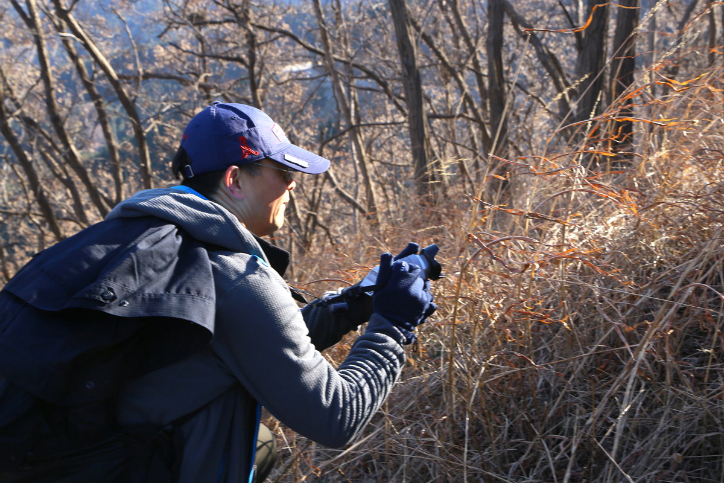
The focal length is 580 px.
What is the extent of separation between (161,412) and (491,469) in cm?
130

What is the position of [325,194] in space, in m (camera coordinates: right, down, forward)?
(-0.97, -1.25, 15.52)

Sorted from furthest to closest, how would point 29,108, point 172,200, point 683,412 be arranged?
1. point 29,108
2. point 683,412
3. point 172,200

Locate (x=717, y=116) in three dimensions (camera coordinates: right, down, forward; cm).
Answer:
(165, -58, 271)

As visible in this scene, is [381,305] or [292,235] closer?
[381,305]

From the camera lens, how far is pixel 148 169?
838cm

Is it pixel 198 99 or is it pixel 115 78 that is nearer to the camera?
pixel 115 78

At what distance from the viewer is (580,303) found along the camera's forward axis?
7.61 feet

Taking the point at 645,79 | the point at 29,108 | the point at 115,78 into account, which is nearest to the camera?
the point at 645,79

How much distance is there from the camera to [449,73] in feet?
33.9

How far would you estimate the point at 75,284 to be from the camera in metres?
1.30

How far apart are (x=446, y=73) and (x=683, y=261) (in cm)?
822

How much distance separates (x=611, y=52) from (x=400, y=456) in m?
10.5

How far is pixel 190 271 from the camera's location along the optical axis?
1.38m

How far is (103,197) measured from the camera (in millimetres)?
8938

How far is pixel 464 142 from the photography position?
42.9 feet

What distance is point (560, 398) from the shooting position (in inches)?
86.0

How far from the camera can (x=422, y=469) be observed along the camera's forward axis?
2309 millimetres

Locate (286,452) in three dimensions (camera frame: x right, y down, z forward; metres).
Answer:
(-0.35, 0.98, 2.70)

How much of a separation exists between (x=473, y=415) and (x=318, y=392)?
3.38ft

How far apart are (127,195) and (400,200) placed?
8.29 meters

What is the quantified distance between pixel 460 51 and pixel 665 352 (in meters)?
9.46

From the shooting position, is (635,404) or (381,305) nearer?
(381,305)
